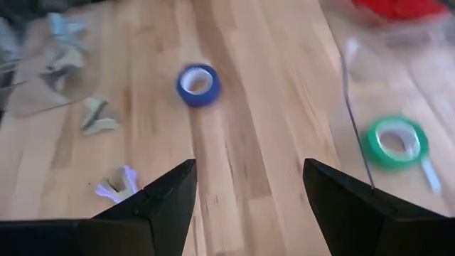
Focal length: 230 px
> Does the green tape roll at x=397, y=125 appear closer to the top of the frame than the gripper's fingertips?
Yep.
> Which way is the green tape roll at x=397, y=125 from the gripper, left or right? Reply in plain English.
Right, that's it.
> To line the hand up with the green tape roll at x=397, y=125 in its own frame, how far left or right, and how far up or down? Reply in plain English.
Move 180 millimetres right and 35 millimetres down.
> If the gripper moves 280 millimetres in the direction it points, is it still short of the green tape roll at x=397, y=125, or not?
Nope
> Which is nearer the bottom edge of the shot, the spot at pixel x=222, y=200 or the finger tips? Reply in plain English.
The spot at pixel x=222, y=200 is nearer the bottom of the shot than the finger tips.
